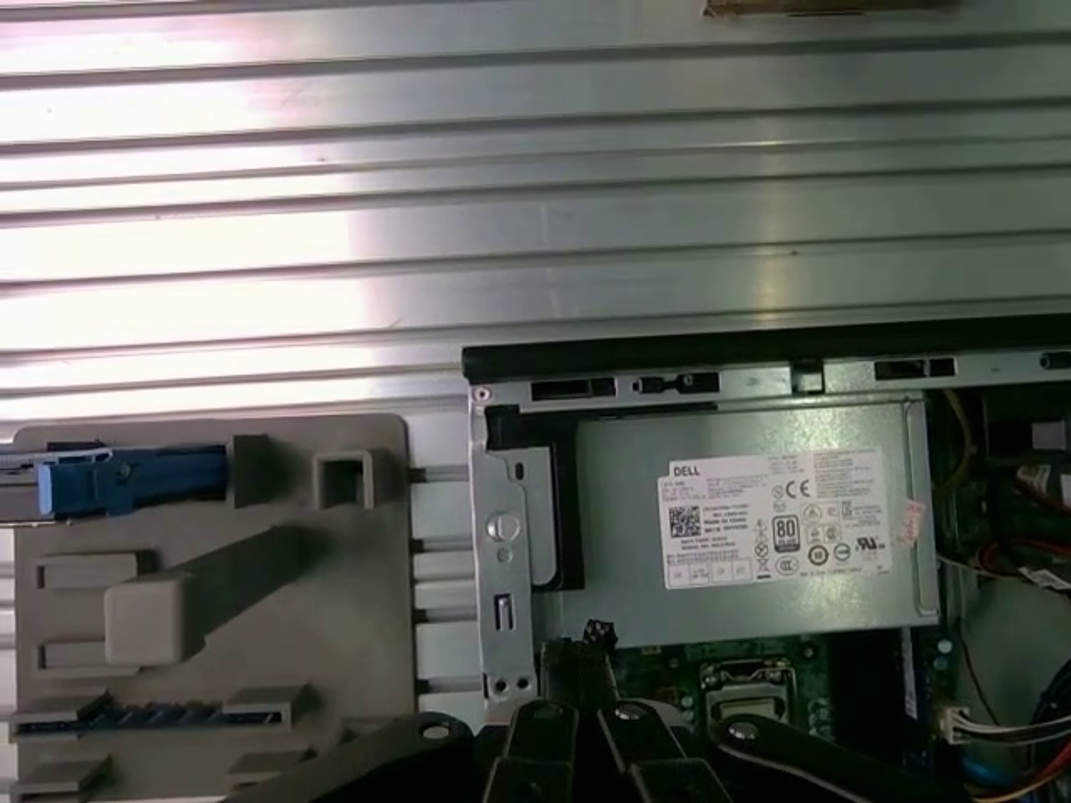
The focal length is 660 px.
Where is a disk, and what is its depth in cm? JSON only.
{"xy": [117, 482], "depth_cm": 24.1}
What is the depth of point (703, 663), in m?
0.356
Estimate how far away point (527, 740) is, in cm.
10.3
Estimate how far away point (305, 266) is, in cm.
37.8
